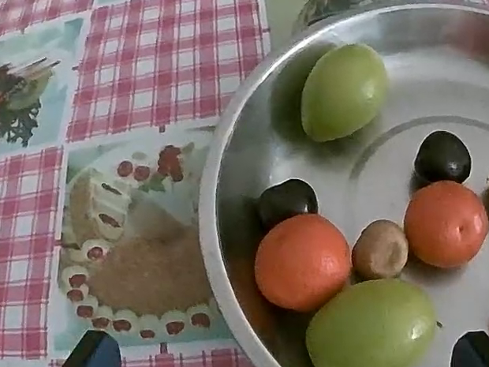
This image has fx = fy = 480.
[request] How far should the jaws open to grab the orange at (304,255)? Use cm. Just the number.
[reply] 4.0
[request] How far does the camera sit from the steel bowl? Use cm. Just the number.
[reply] 25.3
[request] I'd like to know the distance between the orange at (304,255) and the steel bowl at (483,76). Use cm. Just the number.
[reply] 15.7
